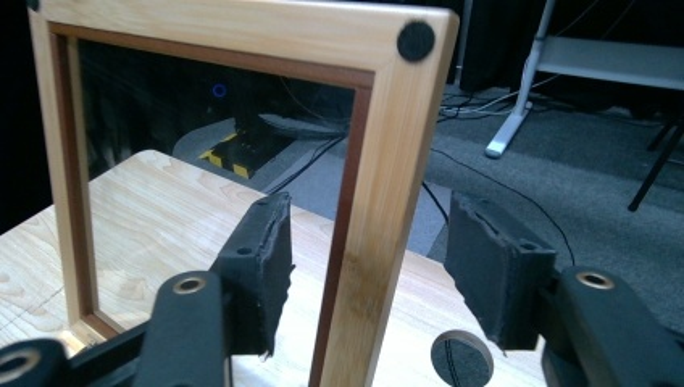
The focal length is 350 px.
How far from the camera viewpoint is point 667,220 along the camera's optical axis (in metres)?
1.191

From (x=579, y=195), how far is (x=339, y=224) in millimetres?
1494

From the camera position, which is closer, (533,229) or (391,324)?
(391,324)

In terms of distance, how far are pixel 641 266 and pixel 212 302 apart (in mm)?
1395

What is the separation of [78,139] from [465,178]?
4.574 ft

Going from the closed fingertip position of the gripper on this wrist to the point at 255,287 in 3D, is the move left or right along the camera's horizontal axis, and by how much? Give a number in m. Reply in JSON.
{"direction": "left", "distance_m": 0.026}

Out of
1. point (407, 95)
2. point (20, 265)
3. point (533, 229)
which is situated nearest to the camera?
point (407, 95)

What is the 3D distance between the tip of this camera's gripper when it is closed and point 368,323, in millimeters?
41

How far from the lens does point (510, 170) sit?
144.3 cm

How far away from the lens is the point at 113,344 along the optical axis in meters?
0.062

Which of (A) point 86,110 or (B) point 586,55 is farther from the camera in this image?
(B) point 586,55

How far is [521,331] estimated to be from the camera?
7.4 cm

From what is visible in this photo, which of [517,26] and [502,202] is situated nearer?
[502,202]

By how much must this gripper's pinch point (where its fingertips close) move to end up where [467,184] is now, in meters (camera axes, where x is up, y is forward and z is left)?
(0.041, 1.291, -0.494)

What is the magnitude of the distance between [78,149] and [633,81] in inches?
71.11

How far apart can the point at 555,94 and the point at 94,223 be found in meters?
2.041

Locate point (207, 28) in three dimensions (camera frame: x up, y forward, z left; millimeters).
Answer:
(61, 128, 49)

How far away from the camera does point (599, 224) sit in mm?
1201

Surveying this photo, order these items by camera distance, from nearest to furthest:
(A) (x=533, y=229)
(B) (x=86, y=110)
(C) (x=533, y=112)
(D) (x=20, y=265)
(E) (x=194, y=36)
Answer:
(E) (x=194, y=36) → (B) (x=86, y=110) → (D) (x=20, y=265) → (A) (x=533, y=229) → (C) (x=533, y=112)

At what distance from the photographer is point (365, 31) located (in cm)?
10.3

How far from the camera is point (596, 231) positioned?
3.870 feet

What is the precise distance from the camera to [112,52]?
16.9 cm

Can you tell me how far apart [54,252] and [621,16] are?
73.76 inches

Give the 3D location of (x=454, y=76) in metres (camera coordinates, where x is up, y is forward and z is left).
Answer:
(0.669, 2.003, -0.645)

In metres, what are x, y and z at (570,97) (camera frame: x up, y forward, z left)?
(0.480, 1.742, -1.145)

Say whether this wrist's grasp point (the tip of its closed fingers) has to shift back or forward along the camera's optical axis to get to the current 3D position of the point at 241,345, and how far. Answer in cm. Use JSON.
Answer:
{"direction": "back", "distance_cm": 3.8}

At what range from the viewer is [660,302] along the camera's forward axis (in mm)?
983
